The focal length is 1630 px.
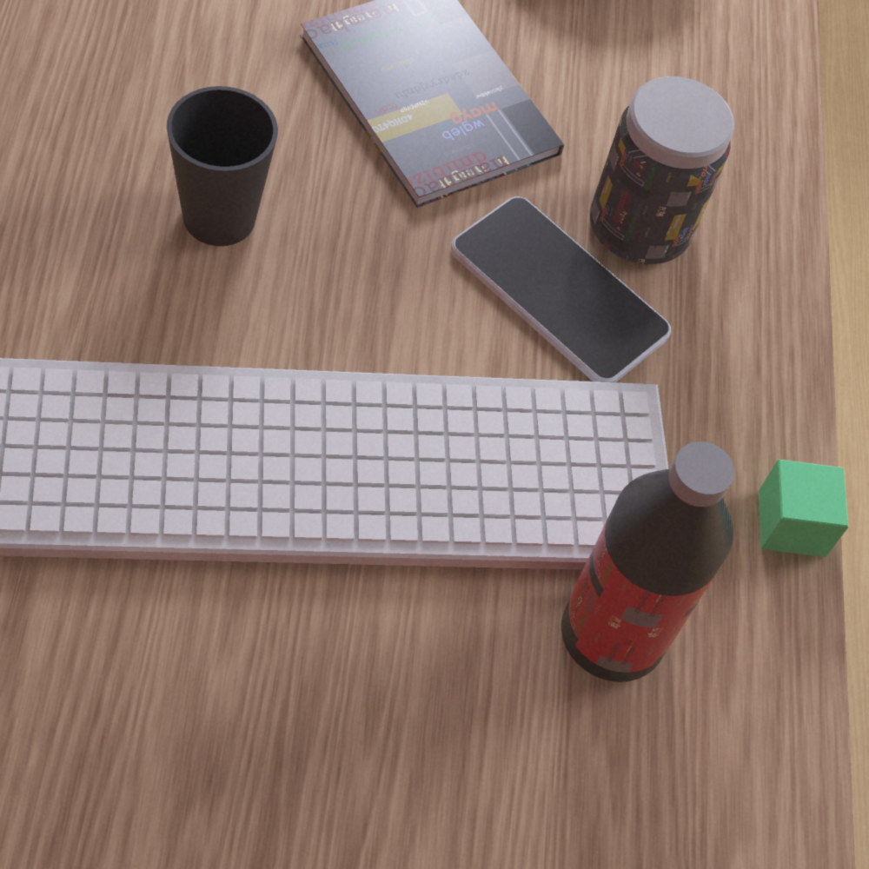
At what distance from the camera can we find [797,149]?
3.929ft

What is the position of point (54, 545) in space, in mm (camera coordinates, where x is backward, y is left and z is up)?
(-940, 219, -64)

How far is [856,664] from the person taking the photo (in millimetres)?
1833

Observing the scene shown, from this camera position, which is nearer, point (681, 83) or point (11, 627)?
point (11, 627)

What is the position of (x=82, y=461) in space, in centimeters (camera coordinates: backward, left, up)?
(-96.7, 20.9, -1.6)

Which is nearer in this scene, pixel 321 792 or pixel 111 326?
pixel 321 792

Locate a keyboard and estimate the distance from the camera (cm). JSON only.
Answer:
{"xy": [315, 464], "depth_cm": 98.7}

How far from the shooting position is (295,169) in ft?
3.690

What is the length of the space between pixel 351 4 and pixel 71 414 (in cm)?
41.3

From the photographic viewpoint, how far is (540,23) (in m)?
1.229

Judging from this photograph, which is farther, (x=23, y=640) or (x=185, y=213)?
(x=185, y=213)

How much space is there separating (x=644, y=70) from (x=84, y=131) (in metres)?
0.414

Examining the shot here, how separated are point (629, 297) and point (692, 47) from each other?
25.5cm

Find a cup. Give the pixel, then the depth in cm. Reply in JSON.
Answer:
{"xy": [221, 142], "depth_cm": 106.9}

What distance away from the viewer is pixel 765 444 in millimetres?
1059

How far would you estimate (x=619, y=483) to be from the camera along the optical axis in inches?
39.73

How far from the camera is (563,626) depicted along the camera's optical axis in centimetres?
96.5

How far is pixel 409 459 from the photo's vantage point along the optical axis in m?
1.001

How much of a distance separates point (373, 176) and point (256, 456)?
0.250 meters
